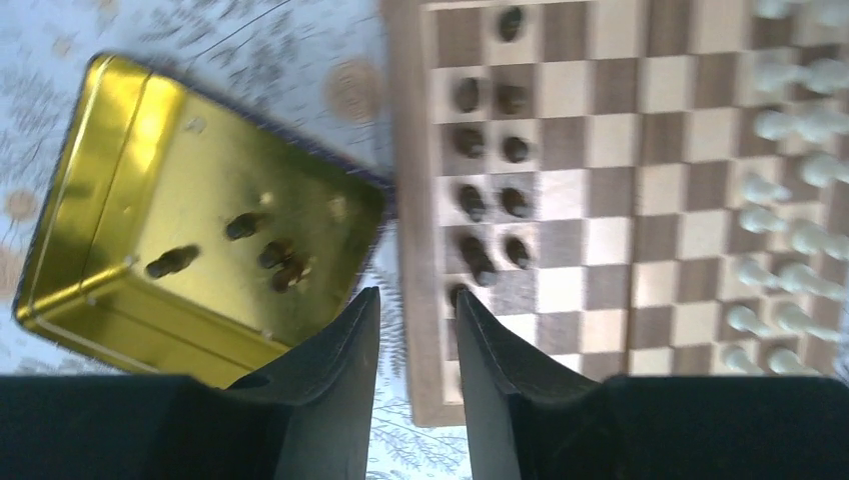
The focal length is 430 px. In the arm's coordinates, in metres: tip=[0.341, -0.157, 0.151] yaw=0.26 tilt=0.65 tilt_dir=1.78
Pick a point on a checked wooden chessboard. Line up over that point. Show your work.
Checked wooden chessboard: pixel (641, 105)
Going straight down, the gripper lands at: (415, 232)
Offset right in the image ≈ 0.131 m
Offset up in the image ≈ 0.077 m
Image right, in the arm's axes = (cos(yaw), sin(yaw)) = (cos(0.26), sin(0.26)) = (0.966, 0.257)
Image up, in the arm's axes = (-sin(yaw), cos(yaw)) = (-0.257, 0.966)
Move = offset right × image right + offset up × image up = 0.131 × (0.966, 0.257) + 0.077 × (-0.257, 0.966) = (0.107, 0.108) m
New position = tip + move = (0.341, -0.157) + (0.107, 0.108) = (0.448, -0.049) m
Distance to move = √(0.107² + 0.108²) = 0.152 m
Already lined up (within 0.02 m)? 0.152 ≥ 0.02, so no
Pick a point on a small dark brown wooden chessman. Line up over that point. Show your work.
Small dark brown wooden chessman: pixel (473, 205)
Going straight down, the gripper lands at: (415, 232)
Offset right in the image ≈ 0.035 m
Offset up in the image ≈ 0.018 m
Image right, in the arm's axes = (cos(yaw), sin(yaw)) = (cos(0.26), sin(0.26)) = (0.966, 0.257)
Image up, in the arm's axes = (-sin(yaw), cos(yaw)) = (-0.257, 0.966)
Move = offset right × image right + offset up × image up = 0.035 × (0.966, 0.257) + 0.018 × (-0.257, 0.966) = (0.029, 0.026) m
New position = tip + move = (0.341, -0.157) + (0.029, 0.026) = (0.370, -0.131) m
Distance to move = √(0.029² + 0.026²) = 0.039 m
Already lined up (within 0.02 m)? 0.039 ≥ 0.02, so no
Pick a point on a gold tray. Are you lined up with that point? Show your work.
Gold tray: pixel (172, 167)
Going straight down, the gripper lands at: (415, 232)
Offset right in the image ≈ -0.155 m
Offset up in the image ≈ 0.038 m
Image right, in the arm's axes = (cos(yaw), sin(yaw)) = (cos(0.26), sin(0.26)) = (0.966, 0.257)
Image up, in the arm's axes = (-sin(yaw), cos(yaw)) = (-0.257, 0.966)
Move = offset right × image right + offset up × image up = -0.155 × (0.966, 0.257) + 0.038 × (-0.257, 0.966) = (-0.159, -0.003) m
New position = tip + move = (0.341, -0.157) + (-0.159, -0.003) = (0.182, -0.160) m
Distance to move = √((-0.159)² + (-0.003)²) = 0.159 m
Lined up (within 0.02 m)? 0.159 ≥ 0.02, so no
